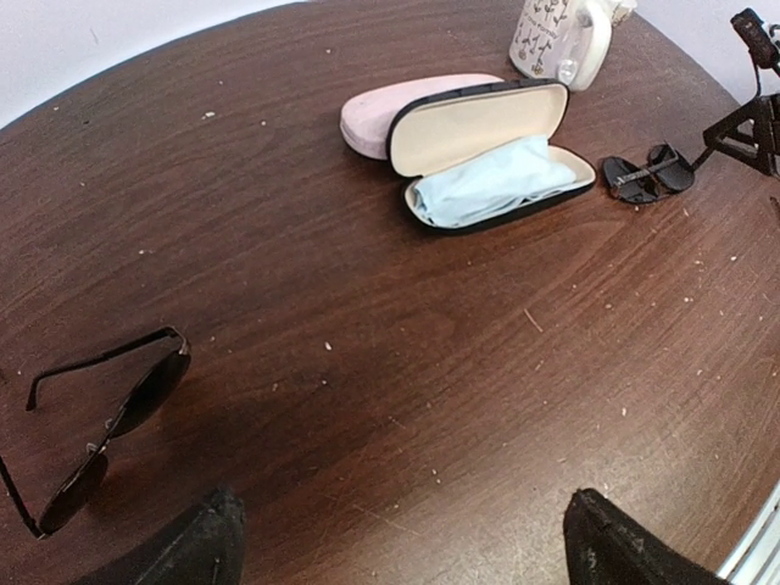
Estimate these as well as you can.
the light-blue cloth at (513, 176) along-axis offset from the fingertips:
24.1 cm
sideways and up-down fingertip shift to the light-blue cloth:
8.1 cm to the right; 5.5 cm up
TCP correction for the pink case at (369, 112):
2.5 cm to the left; 10.0 cm up
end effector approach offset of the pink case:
23.5 cm
